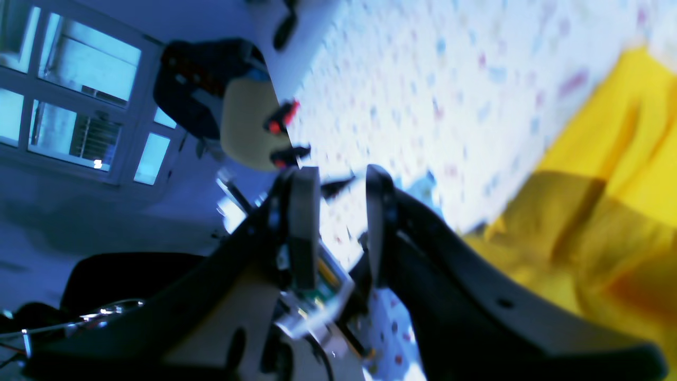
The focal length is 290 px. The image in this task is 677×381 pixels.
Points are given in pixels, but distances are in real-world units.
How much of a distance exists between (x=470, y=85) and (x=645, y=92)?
127mm

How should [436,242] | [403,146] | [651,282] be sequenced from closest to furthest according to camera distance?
[436,242]
[651,282]
[403,146]

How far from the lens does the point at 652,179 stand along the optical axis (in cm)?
16.6

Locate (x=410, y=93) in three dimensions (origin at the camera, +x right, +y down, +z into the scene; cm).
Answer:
(8.3, -11.4, 33.8)

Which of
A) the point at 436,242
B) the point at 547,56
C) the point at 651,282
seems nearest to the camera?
the point at 436,242

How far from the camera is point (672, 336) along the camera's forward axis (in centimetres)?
14.5

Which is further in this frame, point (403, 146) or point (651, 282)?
point (403, 146)

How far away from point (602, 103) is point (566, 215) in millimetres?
79

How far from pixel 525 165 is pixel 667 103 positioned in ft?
0.268

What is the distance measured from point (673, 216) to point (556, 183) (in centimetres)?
6.0

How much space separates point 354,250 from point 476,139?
0.172 meters

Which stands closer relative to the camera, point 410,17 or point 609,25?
point 609,25

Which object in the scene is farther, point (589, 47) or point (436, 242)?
point (589, 47)

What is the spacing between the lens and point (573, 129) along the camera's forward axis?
204 millimetres

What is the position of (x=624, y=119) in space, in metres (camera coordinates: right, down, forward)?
(0.182, -0.046, 0.183)

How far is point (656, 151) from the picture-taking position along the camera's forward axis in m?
0.168

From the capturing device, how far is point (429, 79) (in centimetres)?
32.3

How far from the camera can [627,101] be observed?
7.23 inches

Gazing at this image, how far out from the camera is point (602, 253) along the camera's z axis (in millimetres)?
175

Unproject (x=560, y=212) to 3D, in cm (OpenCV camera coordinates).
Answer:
(15.1, 1.5, 19.7)

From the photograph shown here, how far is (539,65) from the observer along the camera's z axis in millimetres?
235

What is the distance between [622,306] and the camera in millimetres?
163
